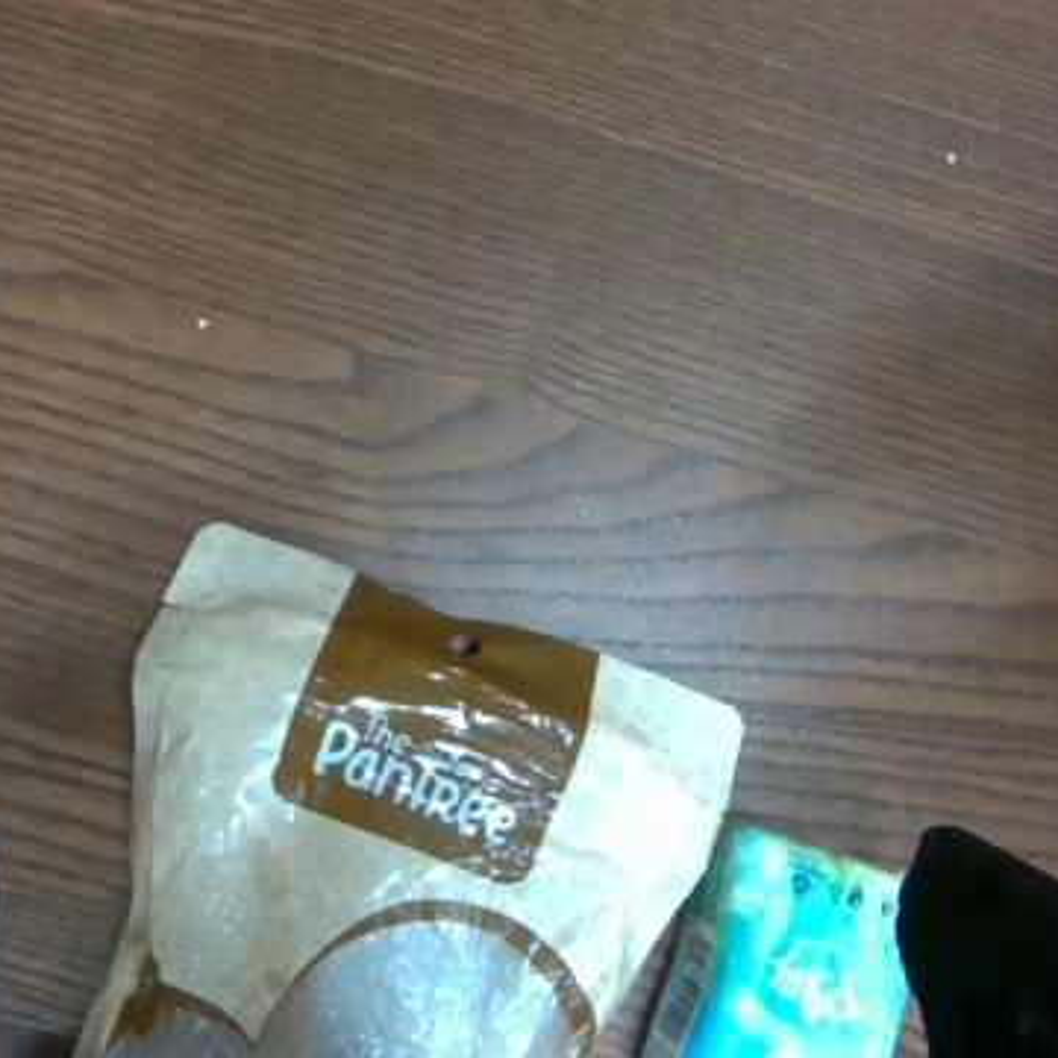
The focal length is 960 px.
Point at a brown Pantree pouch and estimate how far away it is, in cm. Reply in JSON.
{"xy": [430, 789], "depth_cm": 22.9}
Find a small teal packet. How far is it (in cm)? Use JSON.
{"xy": [783, 988], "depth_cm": 22.9}
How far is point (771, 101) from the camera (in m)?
0.299
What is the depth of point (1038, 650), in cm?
27.8
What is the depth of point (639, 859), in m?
0.240
